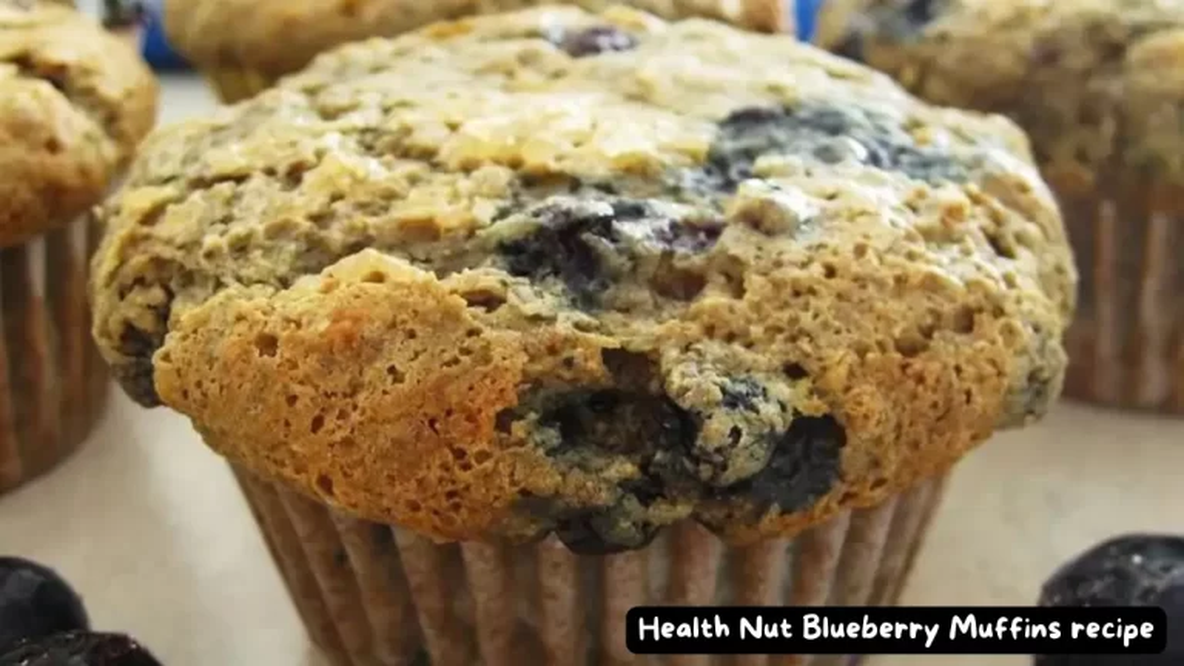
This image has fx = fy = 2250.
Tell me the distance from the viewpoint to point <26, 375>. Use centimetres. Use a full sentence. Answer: The distance from the camera to point <26, 375> is 22.3 centimetres.
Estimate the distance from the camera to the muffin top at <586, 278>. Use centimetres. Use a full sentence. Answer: The z-distance from the camera to the muffin top at <586, 278> is 17.4 centimetres.
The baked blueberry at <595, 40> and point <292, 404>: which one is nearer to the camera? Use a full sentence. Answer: Comparing how far the baked blueberry at <595, 40> and point <292, 404> are from the camera, the nearer is point <292, 404>.
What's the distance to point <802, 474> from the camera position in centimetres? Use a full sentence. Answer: From where the picture was taken, point <802, 474> is about 16.9 centimetres away.
